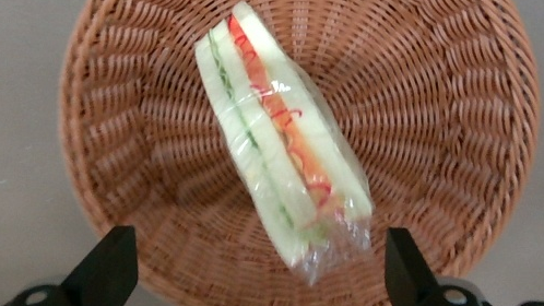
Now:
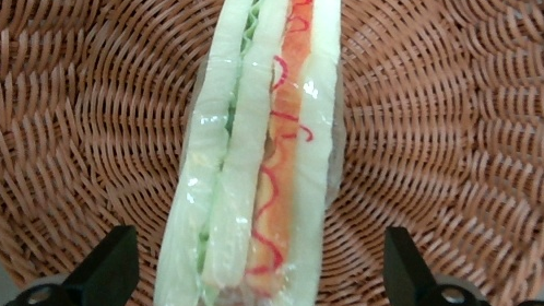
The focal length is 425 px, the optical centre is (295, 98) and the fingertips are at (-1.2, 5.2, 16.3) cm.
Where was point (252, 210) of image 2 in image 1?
[298, 176]
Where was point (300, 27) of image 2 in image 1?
[251, 57]
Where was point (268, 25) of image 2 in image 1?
[234, 71]
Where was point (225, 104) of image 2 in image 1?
[244, 133]
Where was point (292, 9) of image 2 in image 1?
[241, 50]
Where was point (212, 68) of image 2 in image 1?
[222, 120]
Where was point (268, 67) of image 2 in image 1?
[250, 94]
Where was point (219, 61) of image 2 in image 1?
[223, 114]
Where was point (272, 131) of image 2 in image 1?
[278, 127]
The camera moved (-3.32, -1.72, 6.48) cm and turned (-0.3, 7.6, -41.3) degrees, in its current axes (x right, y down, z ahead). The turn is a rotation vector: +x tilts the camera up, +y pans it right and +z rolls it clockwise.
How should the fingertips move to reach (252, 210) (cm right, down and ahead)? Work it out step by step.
In image 1: (298, 176)
Lens distortion: small
With the camera's turn undone = (298, 176) rotated by (0.3, -7.6, 41.3) degrees = (194, 138)
Shift in y = 138 − 210 = -72 px
Pixels from centre = 138 − 98 = 40 px
Depth = (focal length × move down − pixels from centre × move ahead) / shift = (425 × (-1.72) − 40 × 6.48) / (-72) = (-731 − 259.2) / (-72) = -990.2 / (-72) = 13.8 cm
Right of the camera = (x − centre x) × depth / focal length = (252 − 295) × 13.8 / 425 = -1.4 cm
Down from the camera = (y − centre y) × depth / focal length = (210 − 98) × 13.8 / 425 = 3.6 cm
Offset = (right, down, depth) − fingertips = (-1.4, 3.6, 13.8) − (-1.2, 5.2, 16.3) = (-0.2, -1.6, -2.5) cm
Would closing now pinch that exact spot? no
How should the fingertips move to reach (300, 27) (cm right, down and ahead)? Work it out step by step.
In image 1: (251, 57)
Lens distortion: small
With the camera's turn undone = (251, 57) rotated by (0.3, -7.6, 41.3) degrees = (238, 15)
Shift in x = 238 − 300 = -62 px
Pixels from centre = 238 − 295 = -57 px
Depth = (focal length × move right − pixels from centre × move ahead) / shift = (425 × (-3.32) − (-57) × 6.48) / (-62) = (-1411 − (-369.36)) / (-62) = -1041.64 / (-62) = 16.8 cm
Right of the camera = (x − centre x) × depth / focal length = (300 − 295) × 16.8 / 425 = 0.2 cm
Down from the camera = (y − centre y) × depth / focal length = (27 − 98) × 16.8 / 425 = -2.8 cm
Offset = (right, down, depth) − fingertips = (0.2, -2.8, 16.8) − (-1.2, 5.2, 16.3) = (1.4, -8.0, 0.5) cm
Would closing now pinch that exact spot? no
